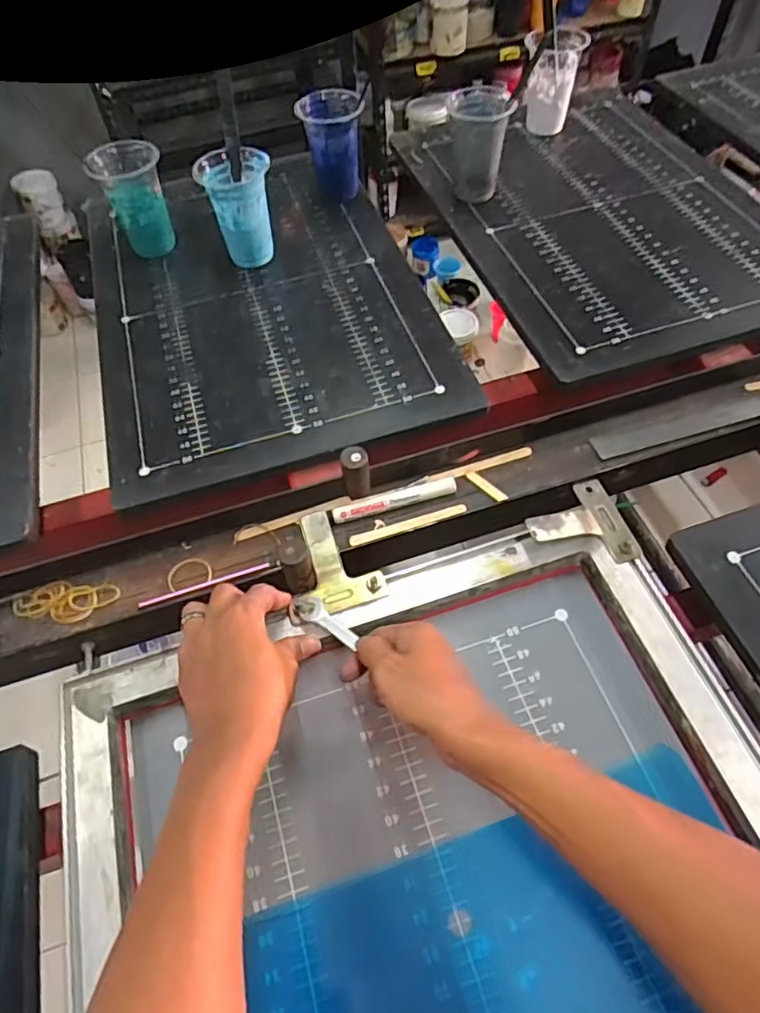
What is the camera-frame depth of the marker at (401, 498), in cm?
55.9
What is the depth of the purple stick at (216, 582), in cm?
52.8
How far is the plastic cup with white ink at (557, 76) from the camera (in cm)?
93.4
